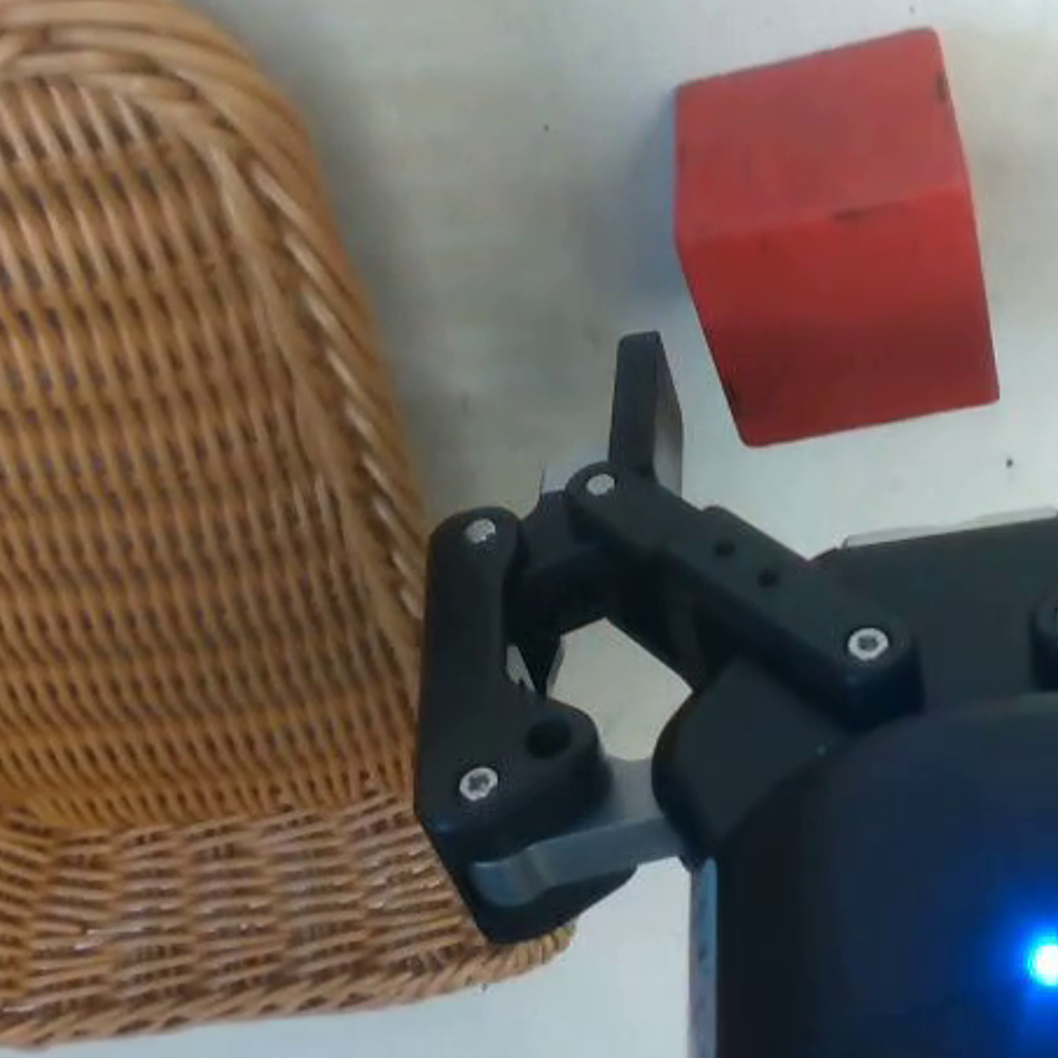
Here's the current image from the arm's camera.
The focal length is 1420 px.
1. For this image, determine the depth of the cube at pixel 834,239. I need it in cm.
~23.4 centimeters.
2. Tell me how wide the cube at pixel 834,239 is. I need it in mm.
~49 millimeters.
